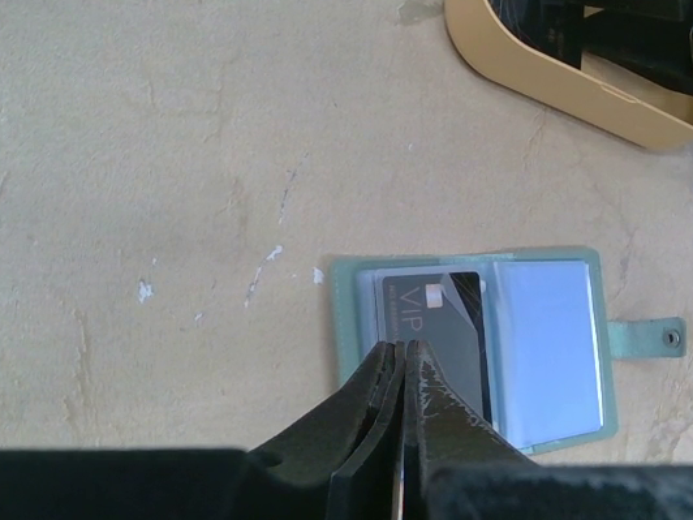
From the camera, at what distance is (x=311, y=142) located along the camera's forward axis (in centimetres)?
26.7

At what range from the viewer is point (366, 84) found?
0.279m

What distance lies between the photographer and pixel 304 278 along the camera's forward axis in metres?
0.258

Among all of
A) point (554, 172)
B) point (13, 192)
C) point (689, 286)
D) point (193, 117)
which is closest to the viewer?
point (13, 192)

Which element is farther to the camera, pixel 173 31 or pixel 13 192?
pixel 173 31

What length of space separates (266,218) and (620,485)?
0.768ft

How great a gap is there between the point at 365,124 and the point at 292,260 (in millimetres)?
76

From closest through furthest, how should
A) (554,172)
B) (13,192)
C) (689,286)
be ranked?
(13,192), (554,172), (689,286)

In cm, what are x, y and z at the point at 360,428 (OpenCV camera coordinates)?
(0.2, 2.6, 8.6)

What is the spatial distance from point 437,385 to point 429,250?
0.177m

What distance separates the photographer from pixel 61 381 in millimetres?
226

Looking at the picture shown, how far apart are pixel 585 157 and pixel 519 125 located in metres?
0.049

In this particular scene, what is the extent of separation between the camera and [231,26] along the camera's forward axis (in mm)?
262

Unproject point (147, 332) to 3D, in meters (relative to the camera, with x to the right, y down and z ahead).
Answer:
(-0.078, 0.029, 0.237)

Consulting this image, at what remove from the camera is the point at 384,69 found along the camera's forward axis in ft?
0.929

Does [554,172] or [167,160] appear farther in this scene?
[554,172]

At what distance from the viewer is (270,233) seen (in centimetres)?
25.6

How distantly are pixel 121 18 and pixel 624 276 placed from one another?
29.0 centimetres

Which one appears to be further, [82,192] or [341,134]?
[341,134]

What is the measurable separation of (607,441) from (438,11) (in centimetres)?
25.6

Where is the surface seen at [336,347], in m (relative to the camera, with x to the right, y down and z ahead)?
(-0.004, 0.040, 0.258)

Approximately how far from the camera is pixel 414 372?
114mm

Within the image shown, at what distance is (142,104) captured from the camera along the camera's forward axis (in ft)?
0.810
